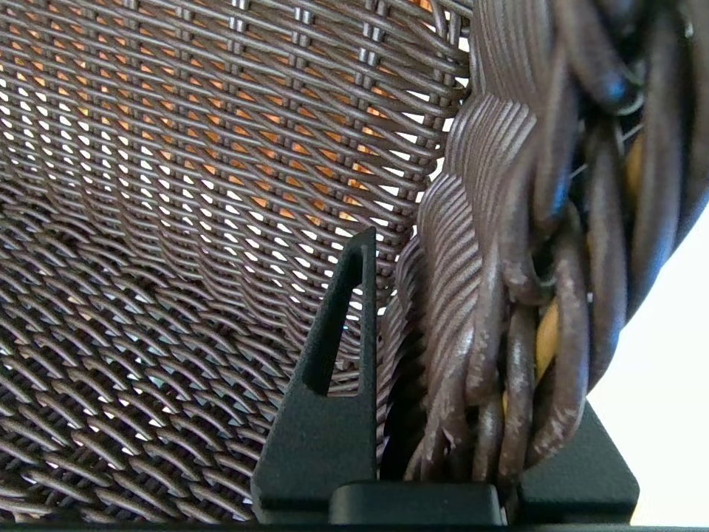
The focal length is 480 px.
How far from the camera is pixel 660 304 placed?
1.056ft

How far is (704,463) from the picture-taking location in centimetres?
34.8

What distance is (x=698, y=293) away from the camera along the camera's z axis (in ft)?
1.01

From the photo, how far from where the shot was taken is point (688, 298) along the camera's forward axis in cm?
31.3

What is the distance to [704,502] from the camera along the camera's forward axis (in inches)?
14.11

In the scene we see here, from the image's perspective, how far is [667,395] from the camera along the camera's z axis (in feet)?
1.12

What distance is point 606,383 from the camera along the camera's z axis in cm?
35.7
